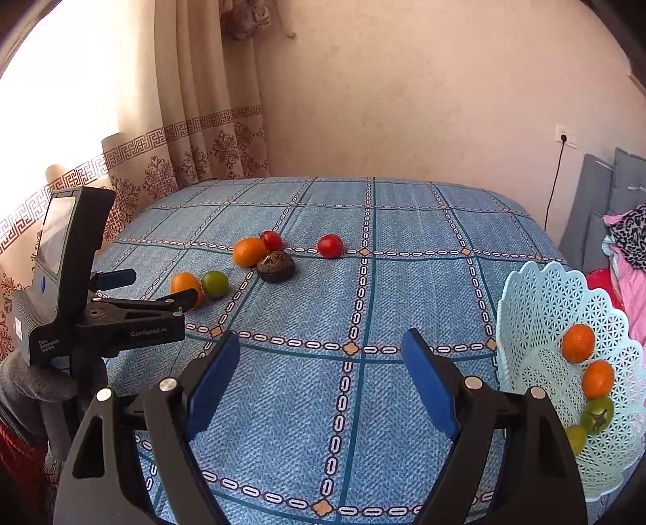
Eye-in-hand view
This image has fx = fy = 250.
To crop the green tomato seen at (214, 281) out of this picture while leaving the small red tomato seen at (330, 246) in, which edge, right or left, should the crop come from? Left
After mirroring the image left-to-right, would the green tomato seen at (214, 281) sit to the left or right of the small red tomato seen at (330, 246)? Right
